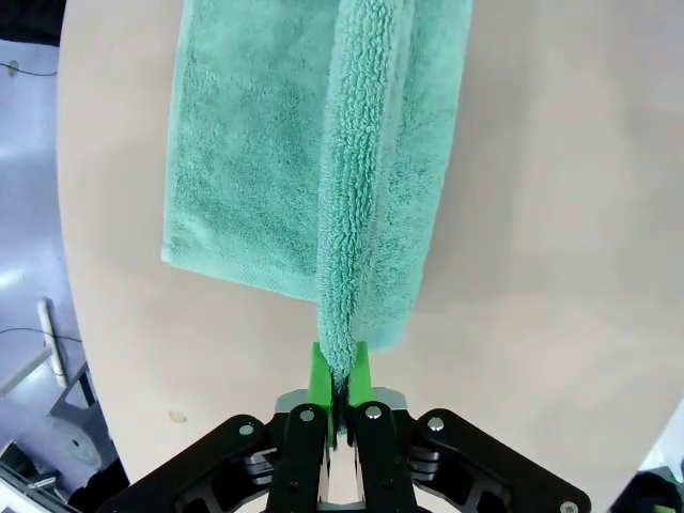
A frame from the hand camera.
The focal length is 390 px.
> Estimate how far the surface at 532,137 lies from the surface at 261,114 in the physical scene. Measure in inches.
6.6
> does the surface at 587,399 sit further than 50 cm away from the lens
no
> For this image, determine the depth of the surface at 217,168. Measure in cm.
23.9
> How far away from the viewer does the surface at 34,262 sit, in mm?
1376
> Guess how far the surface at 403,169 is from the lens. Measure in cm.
21.2
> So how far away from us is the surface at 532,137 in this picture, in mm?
211
